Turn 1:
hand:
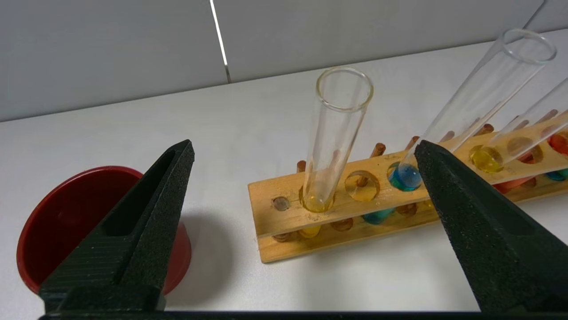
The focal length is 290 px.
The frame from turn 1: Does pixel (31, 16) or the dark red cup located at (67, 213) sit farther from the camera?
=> Pixel (31, 16).
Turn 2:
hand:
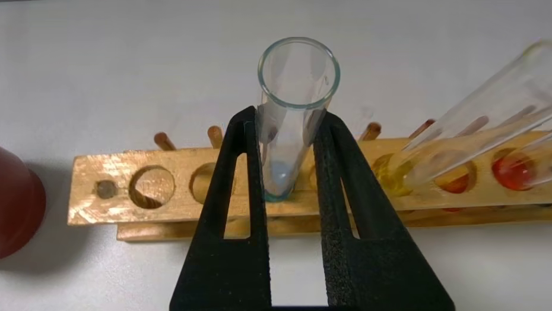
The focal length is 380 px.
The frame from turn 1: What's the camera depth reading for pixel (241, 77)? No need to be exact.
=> 362 millimeters.
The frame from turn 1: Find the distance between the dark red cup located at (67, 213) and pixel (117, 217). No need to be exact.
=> 154 millimeters.
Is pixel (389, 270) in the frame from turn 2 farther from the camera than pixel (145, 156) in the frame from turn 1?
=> Nope.
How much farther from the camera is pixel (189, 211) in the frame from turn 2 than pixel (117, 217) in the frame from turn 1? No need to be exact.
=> 104 millimeters.
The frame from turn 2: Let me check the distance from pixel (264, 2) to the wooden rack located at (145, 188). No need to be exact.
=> 218 millimeters.
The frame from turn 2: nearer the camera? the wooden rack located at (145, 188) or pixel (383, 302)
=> Pixel (383, 302).
